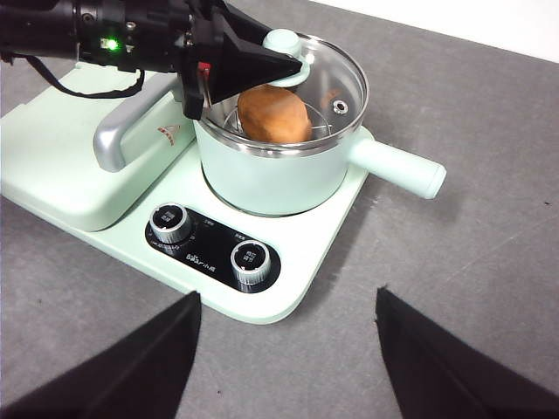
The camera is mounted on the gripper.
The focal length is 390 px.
The orange-brown potato lies roughly 25 cm from the fingertips.
The lid near [334, 91] lies ahead of the gripper tips, along the gripper axis, by 29 cm.
Horizontally, the lid near [334, 91] is offset from the gripper to the right.
